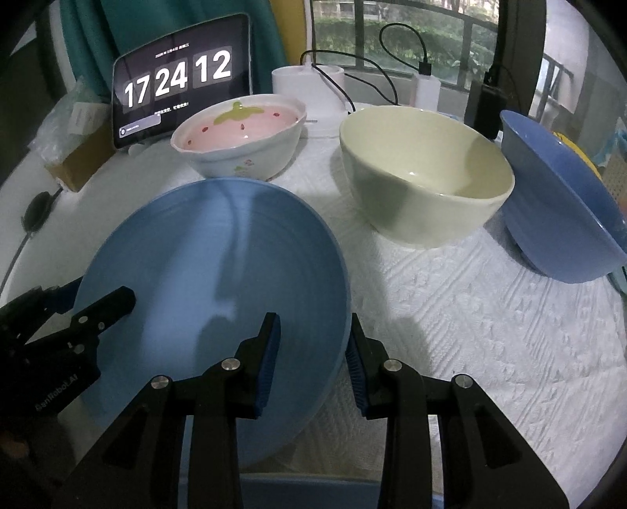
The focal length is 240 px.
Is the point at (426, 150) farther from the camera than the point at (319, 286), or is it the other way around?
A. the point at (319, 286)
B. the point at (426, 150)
B

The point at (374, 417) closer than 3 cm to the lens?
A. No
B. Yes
A

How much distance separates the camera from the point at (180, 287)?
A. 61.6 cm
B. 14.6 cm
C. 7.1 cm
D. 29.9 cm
B

